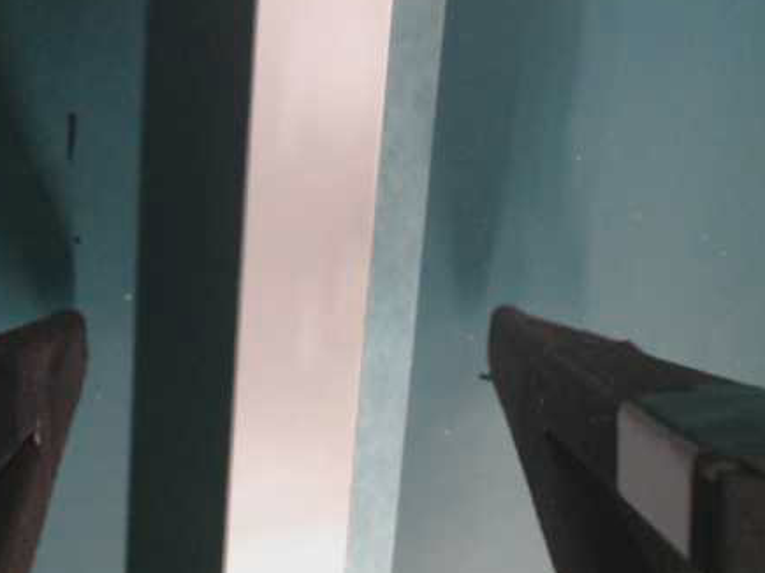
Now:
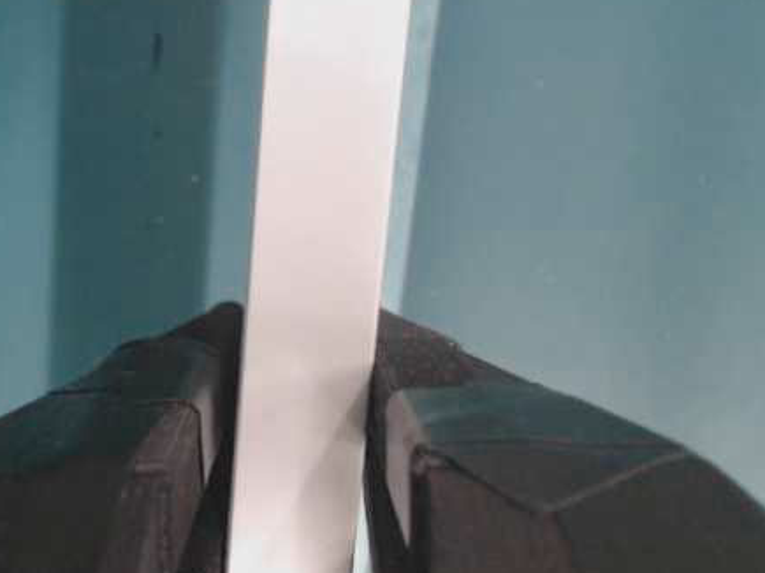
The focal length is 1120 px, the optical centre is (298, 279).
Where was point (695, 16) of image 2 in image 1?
[745, 117]
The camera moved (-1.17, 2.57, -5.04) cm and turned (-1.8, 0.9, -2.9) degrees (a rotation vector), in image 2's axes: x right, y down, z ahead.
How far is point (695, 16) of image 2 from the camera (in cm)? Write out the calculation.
In image 1: (745, 117)
Lens distortion: small
Corrected for the turn = (745, 117) rotated by (1.8, -0.9, 2.9) degrees = (735, 104)
Shift in y = 104 − 16 = 88 px
Pixels from centre = 104 − 279 = -175 px
Depth = (focal length × move down − pixels from centre × move ahead) / shift = (1120 × 2.57 − (-175) × (-5.04)) / 88 = (2878.4 − 882) / 88 = 1996.4 / 88 = 22.7 cm
